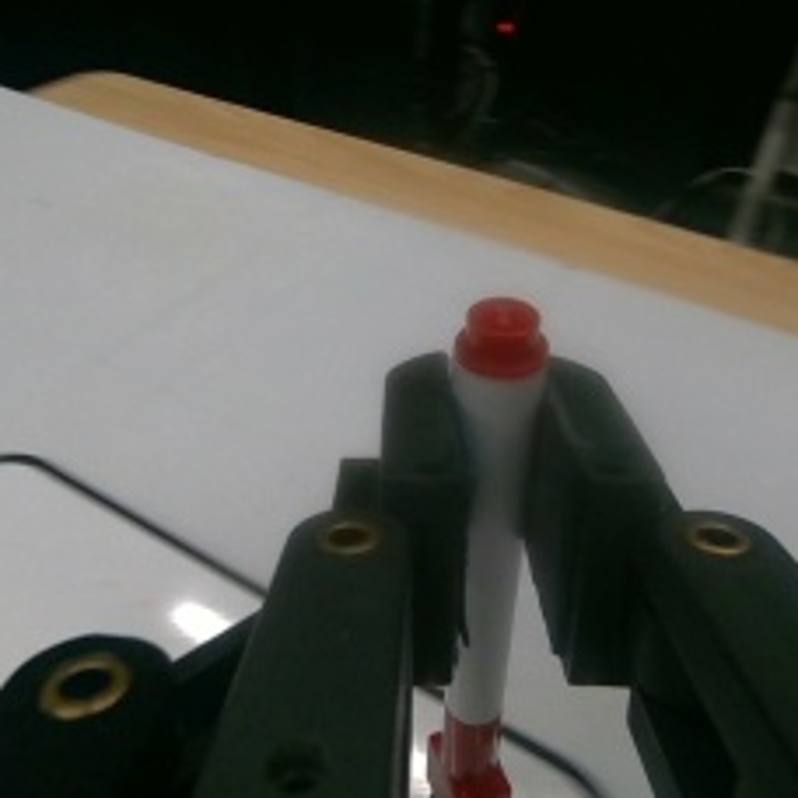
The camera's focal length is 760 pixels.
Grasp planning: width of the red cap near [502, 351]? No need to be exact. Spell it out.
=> one centimetre
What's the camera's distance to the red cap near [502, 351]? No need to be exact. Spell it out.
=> nine centimetres
